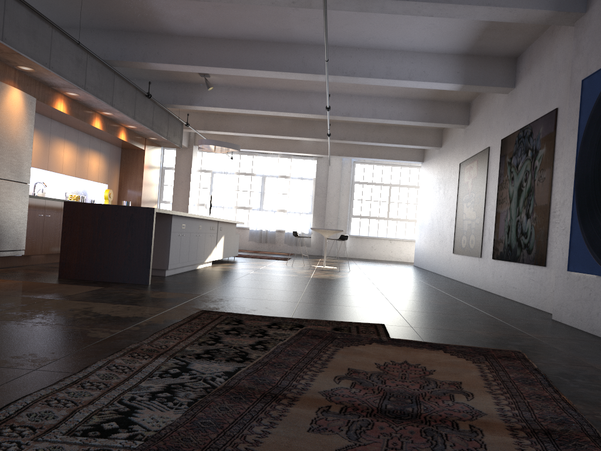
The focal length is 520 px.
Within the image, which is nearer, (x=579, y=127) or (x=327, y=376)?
(x=327, y=376)

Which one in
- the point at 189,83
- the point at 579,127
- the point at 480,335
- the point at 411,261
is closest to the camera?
the point at 480,335

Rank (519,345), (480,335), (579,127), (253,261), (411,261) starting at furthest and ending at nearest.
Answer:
(411,261), (253,261), (579,127), (480,335), (519,345)

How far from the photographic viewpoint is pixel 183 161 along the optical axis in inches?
684

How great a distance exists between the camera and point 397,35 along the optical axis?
8.10 meters

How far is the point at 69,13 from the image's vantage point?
8.19m

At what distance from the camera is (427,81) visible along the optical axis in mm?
8704

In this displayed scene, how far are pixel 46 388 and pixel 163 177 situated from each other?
19071 mm

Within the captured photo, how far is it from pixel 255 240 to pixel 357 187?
176 inches

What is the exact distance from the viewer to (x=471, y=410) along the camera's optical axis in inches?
93.2

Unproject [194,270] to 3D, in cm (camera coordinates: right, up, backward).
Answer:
(-224, -59, -908)

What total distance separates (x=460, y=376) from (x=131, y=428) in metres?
1.83

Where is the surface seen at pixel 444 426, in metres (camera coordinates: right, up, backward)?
(0.49, -0.77, -2.11)

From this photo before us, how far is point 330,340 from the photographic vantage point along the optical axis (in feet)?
12.2

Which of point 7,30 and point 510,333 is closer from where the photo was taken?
point 510,333

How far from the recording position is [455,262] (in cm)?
1191

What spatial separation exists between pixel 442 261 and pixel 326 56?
7394 millimetres

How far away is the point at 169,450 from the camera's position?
169 centimetres

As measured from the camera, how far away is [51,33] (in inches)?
275

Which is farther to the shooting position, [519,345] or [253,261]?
[253,261]

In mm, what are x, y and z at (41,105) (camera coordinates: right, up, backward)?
(-4296, 2010, -7951)

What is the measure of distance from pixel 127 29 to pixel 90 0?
3.45 feet

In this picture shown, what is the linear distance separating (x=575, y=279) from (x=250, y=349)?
12.8 feet
